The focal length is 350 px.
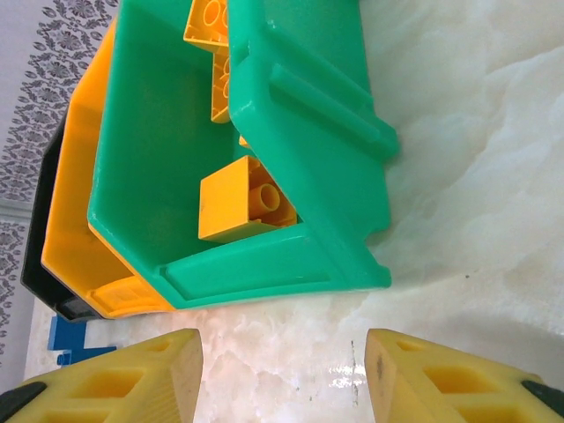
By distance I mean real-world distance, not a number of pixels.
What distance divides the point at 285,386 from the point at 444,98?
0.463 ft

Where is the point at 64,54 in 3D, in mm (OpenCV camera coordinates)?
(-313, -232, 494)

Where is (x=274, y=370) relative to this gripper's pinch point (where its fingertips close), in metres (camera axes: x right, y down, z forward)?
(-0.004, 0.040, 0.075)

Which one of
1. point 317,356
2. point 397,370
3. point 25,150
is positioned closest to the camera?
point 397,370

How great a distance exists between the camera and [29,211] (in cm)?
82.0

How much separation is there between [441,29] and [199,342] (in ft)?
0.47

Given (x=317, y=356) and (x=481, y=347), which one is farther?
(x=317, y=356)

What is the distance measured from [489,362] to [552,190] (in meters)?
0.06

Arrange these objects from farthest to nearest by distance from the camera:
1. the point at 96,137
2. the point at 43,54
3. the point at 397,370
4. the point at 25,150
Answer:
the point at 25,150 → the point at 43,54 → the point at 96,137 → the point at 397,370

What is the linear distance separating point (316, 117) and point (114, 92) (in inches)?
5.03

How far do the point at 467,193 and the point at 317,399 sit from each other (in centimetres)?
10.3

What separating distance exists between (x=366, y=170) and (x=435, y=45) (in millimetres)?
61

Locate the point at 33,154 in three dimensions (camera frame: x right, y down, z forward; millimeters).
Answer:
(-487, -119, 671)

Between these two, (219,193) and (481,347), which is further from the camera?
(219,193)

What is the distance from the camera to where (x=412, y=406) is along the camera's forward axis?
0.205 ft

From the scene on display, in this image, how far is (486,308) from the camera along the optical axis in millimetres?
106

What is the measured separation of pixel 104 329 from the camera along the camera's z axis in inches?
14.30

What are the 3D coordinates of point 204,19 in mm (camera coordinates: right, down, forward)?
(-39, -98, 173)

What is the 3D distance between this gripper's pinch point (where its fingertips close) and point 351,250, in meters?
0.03

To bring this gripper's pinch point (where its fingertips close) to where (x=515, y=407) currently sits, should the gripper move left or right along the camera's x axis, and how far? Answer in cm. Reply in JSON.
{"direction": "right", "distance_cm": 3.8}

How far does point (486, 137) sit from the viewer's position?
0.12 metres

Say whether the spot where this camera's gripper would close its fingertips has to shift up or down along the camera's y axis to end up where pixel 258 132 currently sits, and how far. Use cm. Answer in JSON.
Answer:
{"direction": "up", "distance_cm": 5.5}

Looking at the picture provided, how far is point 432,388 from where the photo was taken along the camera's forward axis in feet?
0.20

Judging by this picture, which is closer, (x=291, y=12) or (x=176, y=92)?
(x=291, y=12)

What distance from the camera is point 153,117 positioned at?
0.18 meters

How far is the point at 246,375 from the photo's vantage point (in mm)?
184

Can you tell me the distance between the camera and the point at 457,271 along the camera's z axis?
0.11 metres
